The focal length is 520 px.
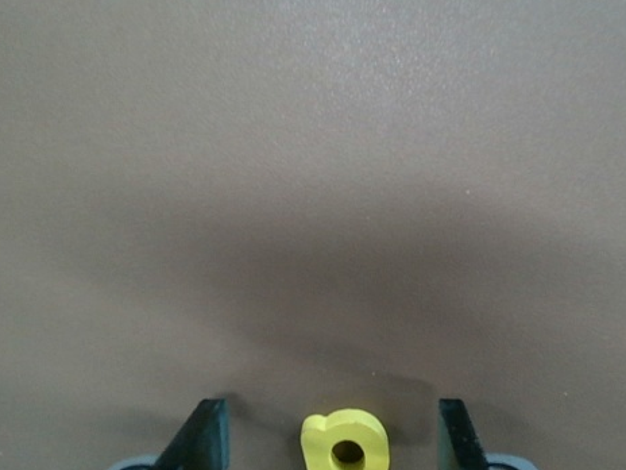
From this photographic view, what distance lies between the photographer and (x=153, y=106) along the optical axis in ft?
0.488

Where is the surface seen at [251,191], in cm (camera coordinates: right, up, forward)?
(-1.7, 1.2, 15.0)

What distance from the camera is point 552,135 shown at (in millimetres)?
139

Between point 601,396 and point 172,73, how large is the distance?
0.515 feet

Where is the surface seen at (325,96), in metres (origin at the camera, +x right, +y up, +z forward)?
(0.004, 0.038, 0.144)

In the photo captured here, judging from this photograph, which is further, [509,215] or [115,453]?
[115,453]

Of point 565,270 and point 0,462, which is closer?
point 565,270

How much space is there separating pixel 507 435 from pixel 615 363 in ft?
0.129

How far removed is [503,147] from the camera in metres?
0.141

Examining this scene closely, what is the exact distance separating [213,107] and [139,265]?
0.051 meters

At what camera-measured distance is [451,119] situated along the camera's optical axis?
14.1 centimetres

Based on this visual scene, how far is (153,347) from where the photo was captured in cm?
16.2

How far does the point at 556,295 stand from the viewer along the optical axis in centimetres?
14.7

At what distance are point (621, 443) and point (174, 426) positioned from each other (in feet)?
0.454

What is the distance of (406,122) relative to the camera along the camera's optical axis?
0.143 meters

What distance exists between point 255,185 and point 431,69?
0.058 meters

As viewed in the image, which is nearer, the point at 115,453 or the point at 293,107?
the point at 293,107

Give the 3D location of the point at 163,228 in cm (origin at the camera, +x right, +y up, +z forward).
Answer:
(-4.2, 0.2, 15.5)

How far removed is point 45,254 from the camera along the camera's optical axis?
160 millimetres

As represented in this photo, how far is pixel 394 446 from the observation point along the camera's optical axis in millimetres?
161
